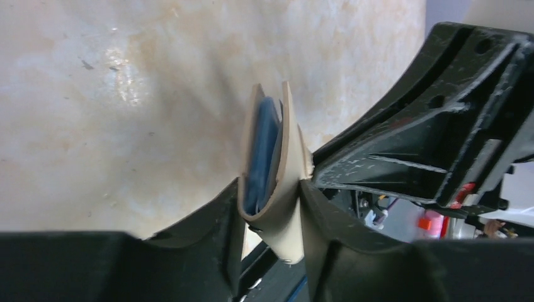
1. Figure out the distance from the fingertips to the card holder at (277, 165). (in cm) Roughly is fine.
About 3 cm.
